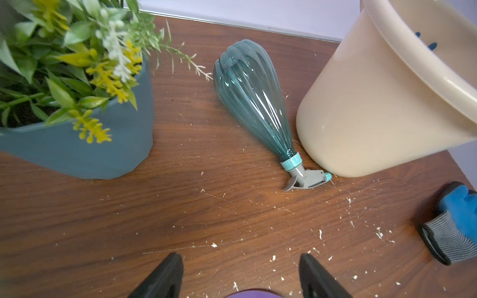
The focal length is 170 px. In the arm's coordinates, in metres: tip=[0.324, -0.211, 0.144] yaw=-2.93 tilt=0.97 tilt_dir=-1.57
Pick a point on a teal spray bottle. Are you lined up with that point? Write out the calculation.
Teal spray bottle: pixel (251, 103)
Spot straight below the gripper: (209, 253)
Gap right in the image ≈ 0.039 m
Gap up in the image ≈ 0.176 m
Image right, in the arm's axes = (cos(yaw), sin(yaw)) = (cos(-2.93), sin(-2.93)) = (-0.978, -0.210)
Image up, in the arm's axes = (-sin(yaw), cos(yaw)) = (0.210, -0.978)
Move = gap right × image right + gap up × image up = 0.039 × (-0.978, -0.210) + 0.176 × (0.210, -0.978) = (-0.001, -0.180) m
Target = tip + move = (0.324, -0.211) + (-0.001, -0.180) = (0.323, -0.391) m
Length of the move = √((-0.001)² + (-0.180)²) = 0.180 m
Lined up (within 0.02 m)? 0.180 ≥ 0.02, so no
